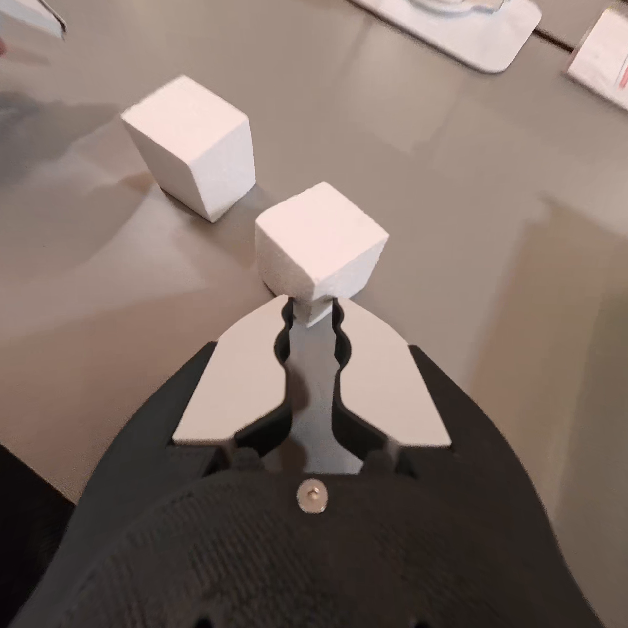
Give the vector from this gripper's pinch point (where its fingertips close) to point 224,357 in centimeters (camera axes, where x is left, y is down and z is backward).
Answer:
(3.0, 2.2, 5.7)

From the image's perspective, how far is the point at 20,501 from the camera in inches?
5.94

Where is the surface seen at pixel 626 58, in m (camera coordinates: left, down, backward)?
(-0.367, -0.300, -0.310)

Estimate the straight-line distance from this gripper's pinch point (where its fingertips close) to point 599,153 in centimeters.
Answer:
33.0

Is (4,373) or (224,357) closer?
(224,357)

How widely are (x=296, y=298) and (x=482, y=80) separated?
1.040 feet

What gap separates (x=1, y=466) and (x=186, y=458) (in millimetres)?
165

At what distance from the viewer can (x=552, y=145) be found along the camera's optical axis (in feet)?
0.819

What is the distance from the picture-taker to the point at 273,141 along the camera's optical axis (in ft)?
0.695

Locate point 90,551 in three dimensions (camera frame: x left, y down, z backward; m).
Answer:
(0.039, 0.041, -0.046)

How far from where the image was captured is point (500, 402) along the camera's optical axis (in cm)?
16.7

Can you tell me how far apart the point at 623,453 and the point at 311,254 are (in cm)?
23.0

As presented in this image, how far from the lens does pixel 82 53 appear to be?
217mm

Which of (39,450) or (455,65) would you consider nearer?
(39,450)

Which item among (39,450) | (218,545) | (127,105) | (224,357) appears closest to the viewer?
(218,545)

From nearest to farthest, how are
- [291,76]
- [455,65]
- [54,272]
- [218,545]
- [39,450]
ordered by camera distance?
[218,545]
[39,450]
[54,272]
[291,76]
[455,65]

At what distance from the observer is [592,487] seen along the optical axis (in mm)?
156

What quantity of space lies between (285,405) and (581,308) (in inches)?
9.54

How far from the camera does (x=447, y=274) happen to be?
0.192 meters

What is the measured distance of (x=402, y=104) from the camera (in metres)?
0.243

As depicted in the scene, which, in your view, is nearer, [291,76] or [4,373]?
[4,373]

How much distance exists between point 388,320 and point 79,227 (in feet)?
0.688

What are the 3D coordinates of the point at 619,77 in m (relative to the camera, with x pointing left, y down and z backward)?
(-0.344, -0.266, -0.296)

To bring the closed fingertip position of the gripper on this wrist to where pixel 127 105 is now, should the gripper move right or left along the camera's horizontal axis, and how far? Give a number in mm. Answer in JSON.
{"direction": "left", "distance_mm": 145}

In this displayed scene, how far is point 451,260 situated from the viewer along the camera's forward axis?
196 mm

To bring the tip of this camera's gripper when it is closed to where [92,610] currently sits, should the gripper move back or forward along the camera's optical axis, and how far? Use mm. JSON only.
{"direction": "back", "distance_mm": 108}
